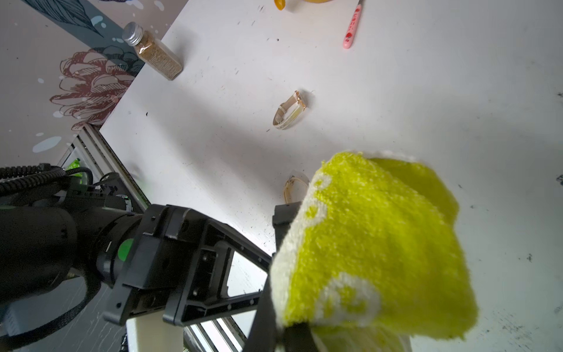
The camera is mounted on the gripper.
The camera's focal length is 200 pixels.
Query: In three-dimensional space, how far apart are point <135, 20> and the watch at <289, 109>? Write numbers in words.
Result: Fifty-two centimetres
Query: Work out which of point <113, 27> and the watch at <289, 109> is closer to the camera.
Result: The watch at <289, 109>
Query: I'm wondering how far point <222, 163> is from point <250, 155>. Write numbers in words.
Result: Six centimetres
